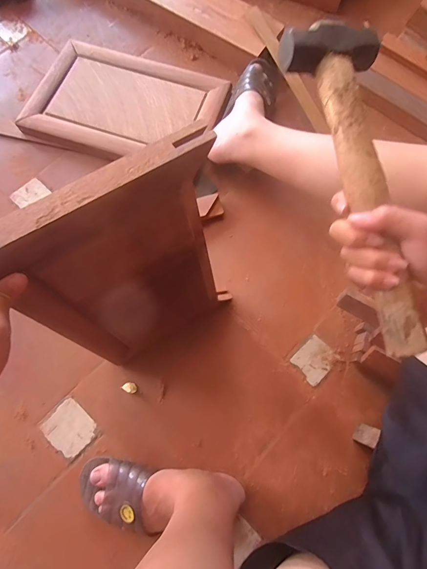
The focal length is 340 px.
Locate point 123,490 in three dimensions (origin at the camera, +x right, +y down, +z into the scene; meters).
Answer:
(-0.134, 0.309, 0.507)

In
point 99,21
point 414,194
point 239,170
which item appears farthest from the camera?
point 99,21

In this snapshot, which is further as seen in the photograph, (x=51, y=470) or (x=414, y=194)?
(x=51, y=470)

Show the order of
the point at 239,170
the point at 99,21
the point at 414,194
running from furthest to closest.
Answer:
the point at 99,21, the point at 239,170, the point at 414,194

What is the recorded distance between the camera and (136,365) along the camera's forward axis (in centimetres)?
58.6

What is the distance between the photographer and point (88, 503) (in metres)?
0.526

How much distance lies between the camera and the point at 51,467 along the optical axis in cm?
55.6

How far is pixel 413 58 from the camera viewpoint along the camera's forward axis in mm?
697

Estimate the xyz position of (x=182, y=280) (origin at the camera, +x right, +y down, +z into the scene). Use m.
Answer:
(-0.054, -0.006, 0.600)

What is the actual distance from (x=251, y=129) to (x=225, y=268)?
0.247 m

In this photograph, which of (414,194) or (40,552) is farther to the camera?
(40,552)

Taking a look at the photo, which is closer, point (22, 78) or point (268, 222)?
point (268, 222)

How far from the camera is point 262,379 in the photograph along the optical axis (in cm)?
59.7

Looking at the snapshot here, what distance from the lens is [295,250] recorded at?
628 mm

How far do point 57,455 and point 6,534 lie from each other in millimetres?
135

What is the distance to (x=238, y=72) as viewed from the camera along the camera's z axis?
75.6 centimetres

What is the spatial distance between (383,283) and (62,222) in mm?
270

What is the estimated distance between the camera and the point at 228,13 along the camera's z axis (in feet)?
2.368

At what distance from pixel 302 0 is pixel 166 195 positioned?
2.576ft

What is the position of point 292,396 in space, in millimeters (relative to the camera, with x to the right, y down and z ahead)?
(137, 194, 590)

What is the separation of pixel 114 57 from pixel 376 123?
1.888ft

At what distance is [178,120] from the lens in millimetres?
690

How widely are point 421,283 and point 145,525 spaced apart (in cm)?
49.0
